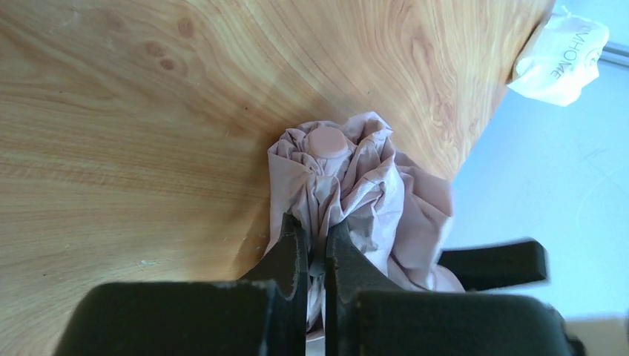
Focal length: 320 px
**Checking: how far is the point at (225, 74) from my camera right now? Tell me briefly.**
Depth: 106 millimetres.

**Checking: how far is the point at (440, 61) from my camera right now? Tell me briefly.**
Depth: 261 millimetres.

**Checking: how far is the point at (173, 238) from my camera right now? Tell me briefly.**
Depth: 125 millimetres.

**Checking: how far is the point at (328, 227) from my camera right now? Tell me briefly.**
Depth: 123 millimetres.

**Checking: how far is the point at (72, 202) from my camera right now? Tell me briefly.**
Depth: 88 millimetres.

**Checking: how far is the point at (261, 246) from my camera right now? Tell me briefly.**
Depth: 183 millimetres.

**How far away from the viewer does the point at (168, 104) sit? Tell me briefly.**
The depth is 96 millimetres.

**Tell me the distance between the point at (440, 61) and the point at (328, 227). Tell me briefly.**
It's about 204 millimetres.

